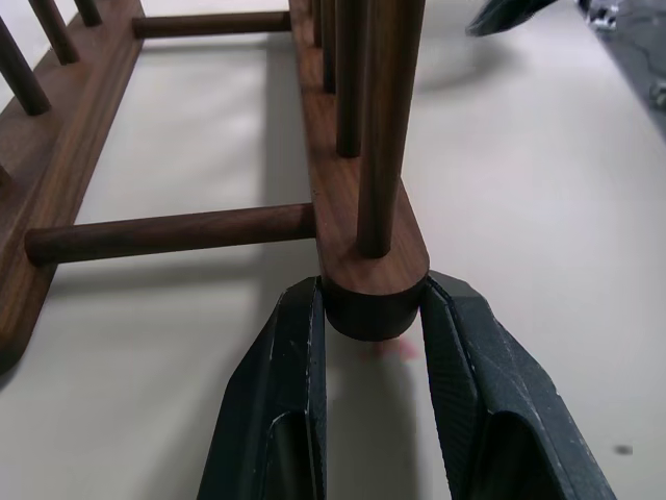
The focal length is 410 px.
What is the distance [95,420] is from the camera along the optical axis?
0.319 ft

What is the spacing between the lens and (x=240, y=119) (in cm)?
17.5

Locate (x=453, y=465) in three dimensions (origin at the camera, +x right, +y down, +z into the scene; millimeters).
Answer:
(21, 37, 71)

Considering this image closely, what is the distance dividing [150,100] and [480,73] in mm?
156

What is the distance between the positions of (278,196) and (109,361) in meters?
0.073

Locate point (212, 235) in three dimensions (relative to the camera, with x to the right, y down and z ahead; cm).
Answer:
(-3.2, -0.4, 10.9)

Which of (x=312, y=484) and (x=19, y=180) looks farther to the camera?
(x=19, y=180)

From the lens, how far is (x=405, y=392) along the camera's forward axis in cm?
10.0

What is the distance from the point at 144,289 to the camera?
0.119 meters

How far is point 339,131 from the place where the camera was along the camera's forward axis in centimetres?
11.2

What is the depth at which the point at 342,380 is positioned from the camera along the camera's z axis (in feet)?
0.334

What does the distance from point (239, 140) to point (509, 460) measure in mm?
144

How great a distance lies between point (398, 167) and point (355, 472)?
0.214 feet

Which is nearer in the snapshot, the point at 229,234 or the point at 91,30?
the point at 229,234

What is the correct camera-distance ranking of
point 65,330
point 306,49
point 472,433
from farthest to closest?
1. point 306,49
2. point 65,330
3. point 472,433

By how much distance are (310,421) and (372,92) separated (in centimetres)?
5.3

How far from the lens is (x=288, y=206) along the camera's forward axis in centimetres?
11.6

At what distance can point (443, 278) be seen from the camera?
0.303ft

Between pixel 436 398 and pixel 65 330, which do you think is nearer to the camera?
pixel 436 398

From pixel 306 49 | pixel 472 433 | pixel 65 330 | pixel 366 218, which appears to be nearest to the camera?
pixel 472 433

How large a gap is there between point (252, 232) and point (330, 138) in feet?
0.121

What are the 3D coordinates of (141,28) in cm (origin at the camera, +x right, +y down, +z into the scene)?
(-9.7, -11.4, 20.8)

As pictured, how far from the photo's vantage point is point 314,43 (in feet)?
0.539
